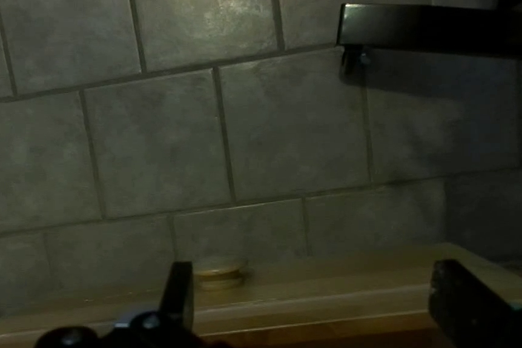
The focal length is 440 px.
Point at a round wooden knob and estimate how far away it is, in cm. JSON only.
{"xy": [218, 275], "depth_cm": 31.4}
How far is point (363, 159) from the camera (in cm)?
96.3
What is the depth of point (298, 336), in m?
0.255
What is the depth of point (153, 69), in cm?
97.9
